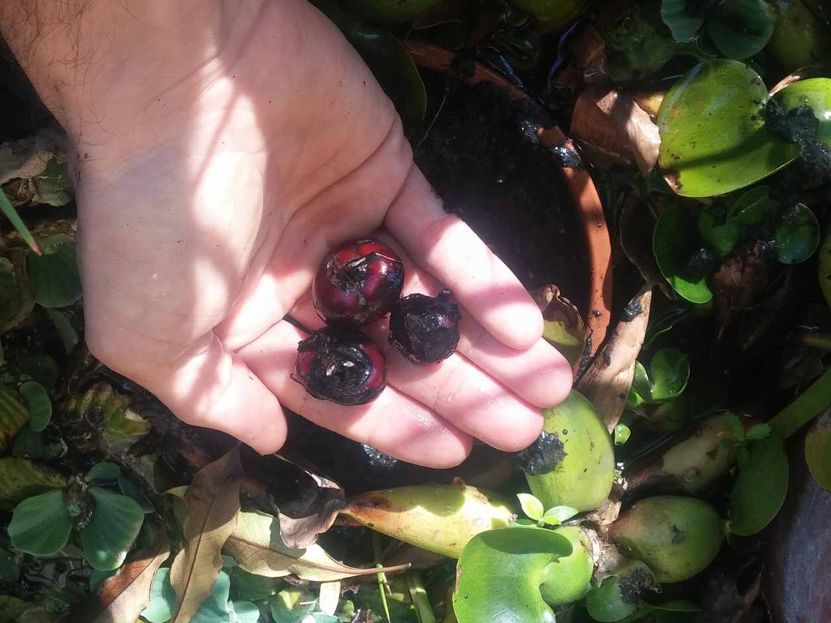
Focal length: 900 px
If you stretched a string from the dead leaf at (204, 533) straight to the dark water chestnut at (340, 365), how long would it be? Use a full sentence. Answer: From the dead leaf at (204, 533) to the dark water chestnut at (340, 365) it is 8.6 cm.
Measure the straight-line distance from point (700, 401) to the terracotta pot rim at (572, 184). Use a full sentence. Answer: The terracotta pot rim at (572, 184) lies at a distance from point (700, 401) of about 9.4 cm.
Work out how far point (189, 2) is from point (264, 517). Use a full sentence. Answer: Going straight from point (189, 2) to point (264, 517) covers 18.1 cm.
